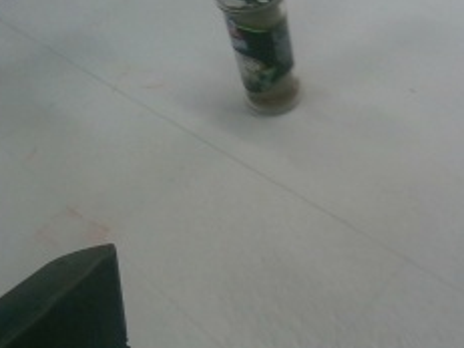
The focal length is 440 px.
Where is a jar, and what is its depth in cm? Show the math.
Position in the image: (262, 67)
Edge pixels: (236, 54), (290, 46)
Span in pixels = sqrt((290 - 236)^2 + (54 - 46)^2) = 55 px
Actual span ≈ 3.4 cm
Depth = focal length * actual span / span in pixels = 440 * 3.4 / 55 = 27.2 cm
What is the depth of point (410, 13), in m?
0.35
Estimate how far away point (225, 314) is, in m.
0.22
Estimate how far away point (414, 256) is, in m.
0.23
